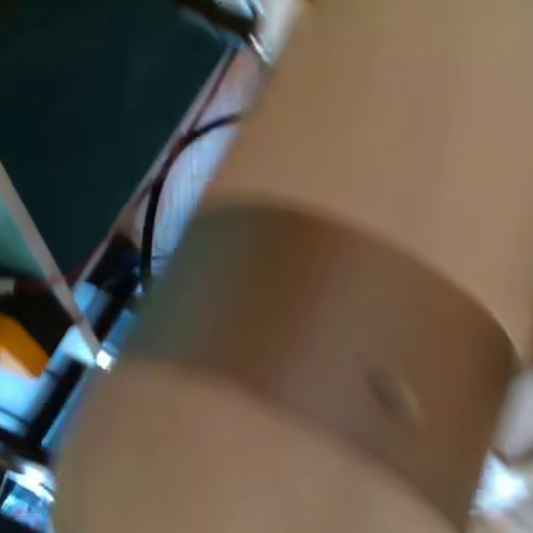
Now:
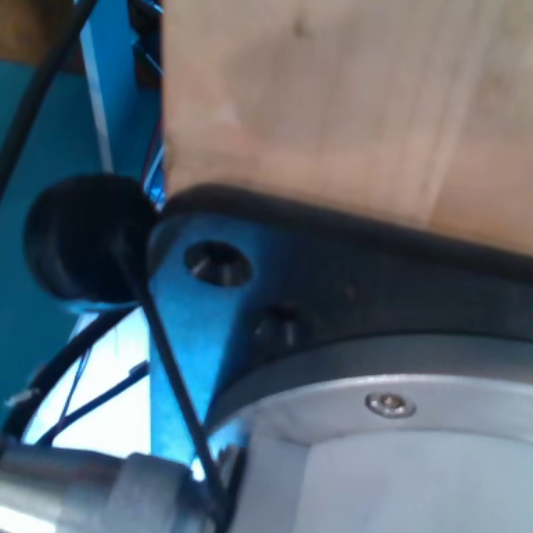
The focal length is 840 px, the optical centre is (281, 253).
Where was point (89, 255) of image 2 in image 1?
out of view
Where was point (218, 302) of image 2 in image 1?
out of view
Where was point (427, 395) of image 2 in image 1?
out of view
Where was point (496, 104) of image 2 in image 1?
out of view
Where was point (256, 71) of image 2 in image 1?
out of view
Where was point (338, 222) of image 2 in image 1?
out of view
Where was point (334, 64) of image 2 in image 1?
out of view
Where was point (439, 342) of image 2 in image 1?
out of view
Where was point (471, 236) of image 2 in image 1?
out of view
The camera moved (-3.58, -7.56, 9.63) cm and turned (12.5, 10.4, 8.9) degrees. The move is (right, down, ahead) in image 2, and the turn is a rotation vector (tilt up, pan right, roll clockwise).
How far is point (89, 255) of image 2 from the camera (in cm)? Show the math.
Match in image 1: out of view, so can't triangulate
Depth: about 14.2 cm
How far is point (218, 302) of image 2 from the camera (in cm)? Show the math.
Match in image 1: out of view, so can't triangulate
Depth: about 14.6 cm
